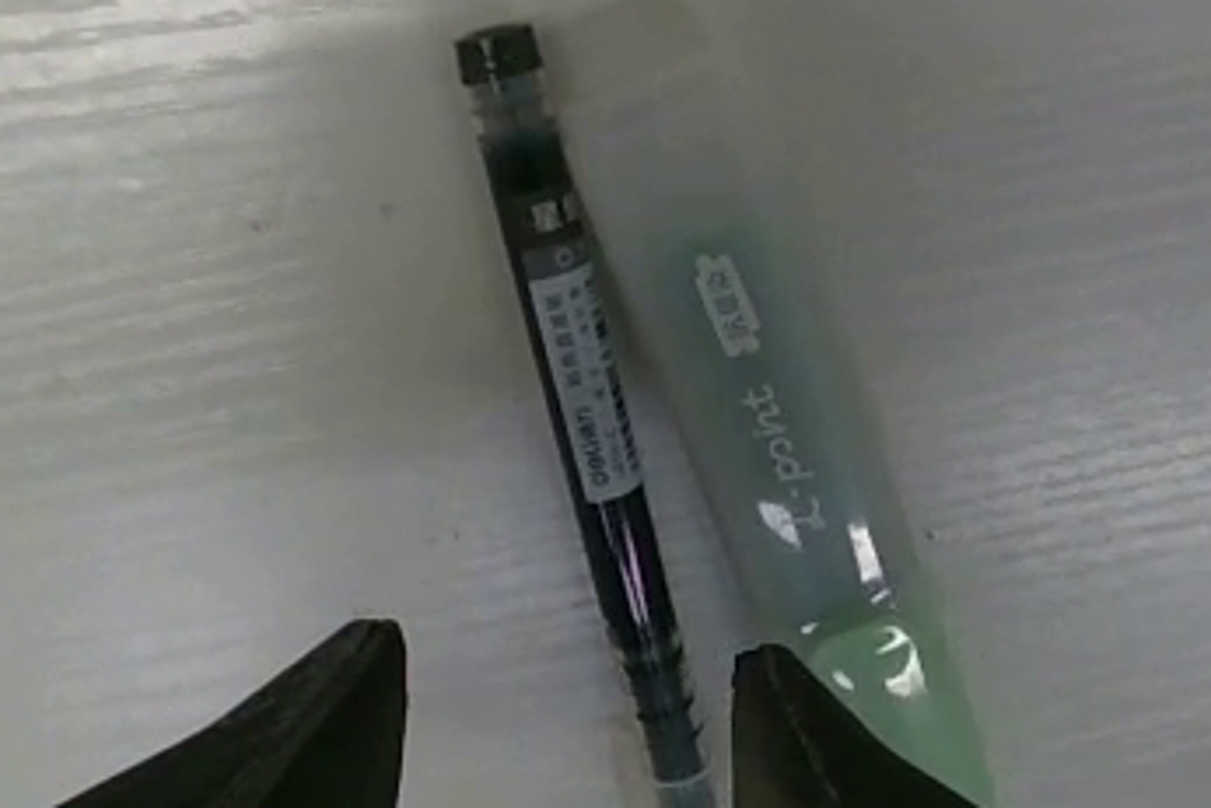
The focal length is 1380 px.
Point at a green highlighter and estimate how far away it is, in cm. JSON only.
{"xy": [736, 330], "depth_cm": 17.0}
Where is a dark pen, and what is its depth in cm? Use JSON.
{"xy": [519, 138], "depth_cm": 15.7}
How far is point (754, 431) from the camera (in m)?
0.17
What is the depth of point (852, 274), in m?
0.17
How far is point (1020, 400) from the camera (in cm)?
18.2
